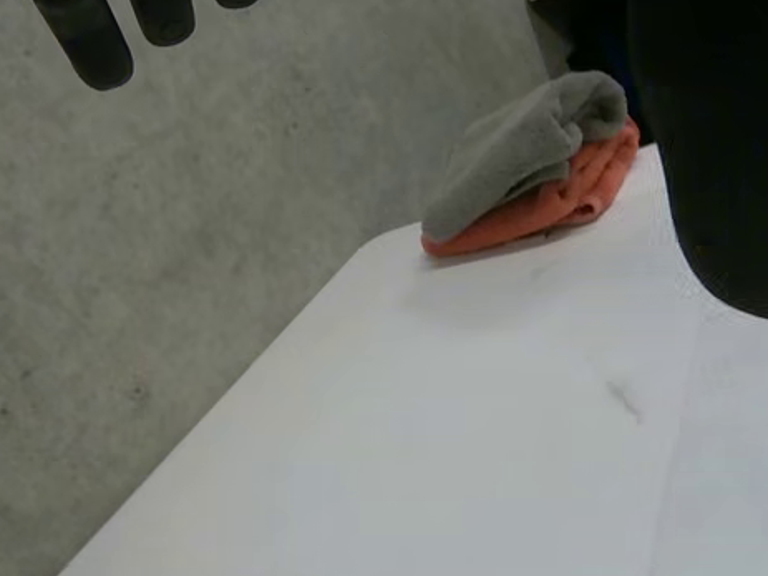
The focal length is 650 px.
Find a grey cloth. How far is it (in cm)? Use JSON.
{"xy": [516, 148], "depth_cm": 61.5}
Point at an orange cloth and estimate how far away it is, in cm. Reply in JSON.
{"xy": [576, 201], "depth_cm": 62.0}
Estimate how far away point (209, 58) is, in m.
0.891
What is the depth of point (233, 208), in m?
0.860
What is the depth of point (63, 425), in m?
0.646
